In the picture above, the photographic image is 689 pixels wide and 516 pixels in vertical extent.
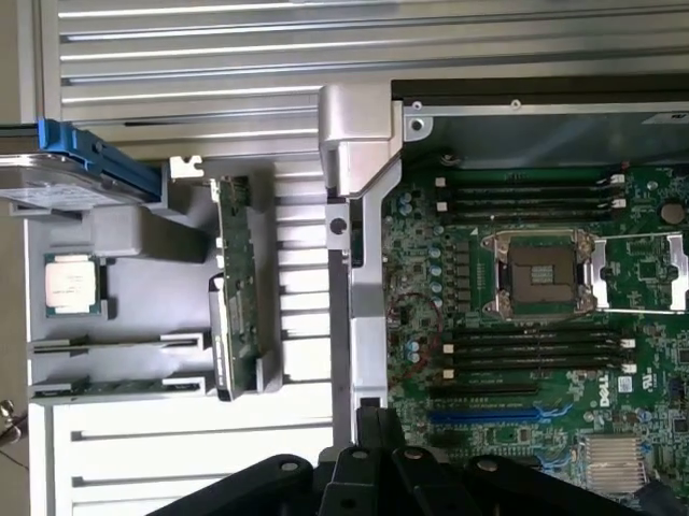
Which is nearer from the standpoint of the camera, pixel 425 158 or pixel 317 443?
pixel 425 158

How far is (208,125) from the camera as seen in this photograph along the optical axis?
0.384m

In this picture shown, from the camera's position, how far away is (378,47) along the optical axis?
1.258 ft

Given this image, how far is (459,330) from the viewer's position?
357 millimetres

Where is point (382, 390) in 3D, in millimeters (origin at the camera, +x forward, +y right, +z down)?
(207, 19, 62)

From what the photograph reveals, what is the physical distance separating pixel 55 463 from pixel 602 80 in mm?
499

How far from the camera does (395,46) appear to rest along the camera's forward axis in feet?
1.257

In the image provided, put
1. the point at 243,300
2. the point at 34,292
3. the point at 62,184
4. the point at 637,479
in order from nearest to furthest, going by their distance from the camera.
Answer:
the point at 62,184 < the point at 243,300 < the point at 637,479 < the point at 34,292

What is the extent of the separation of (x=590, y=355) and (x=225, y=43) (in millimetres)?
424

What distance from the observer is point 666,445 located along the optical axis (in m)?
0.354

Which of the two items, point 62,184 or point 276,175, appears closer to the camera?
point 62,184

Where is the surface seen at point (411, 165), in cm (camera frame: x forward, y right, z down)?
(33.6, 5.4, -7.8)

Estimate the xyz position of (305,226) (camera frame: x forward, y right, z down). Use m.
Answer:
(0.380, -0.034, -0.033)

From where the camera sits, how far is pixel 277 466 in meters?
0.095

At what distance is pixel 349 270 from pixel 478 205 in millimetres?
176

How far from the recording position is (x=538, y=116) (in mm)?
219

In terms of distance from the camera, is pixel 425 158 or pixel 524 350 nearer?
pixel 425 158

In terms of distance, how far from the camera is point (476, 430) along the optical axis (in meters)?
0.355

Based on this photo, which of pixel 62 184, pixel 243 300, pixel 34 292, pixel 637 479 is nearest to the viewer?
pixel 62 184

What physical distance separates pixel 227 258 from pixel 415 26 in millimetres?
273

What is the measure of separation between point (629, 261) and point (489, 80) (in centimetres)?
24.6

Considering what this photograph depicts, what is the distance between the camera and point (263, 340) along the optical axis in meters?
0.363

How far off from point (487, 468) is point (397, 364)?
26.5 cm
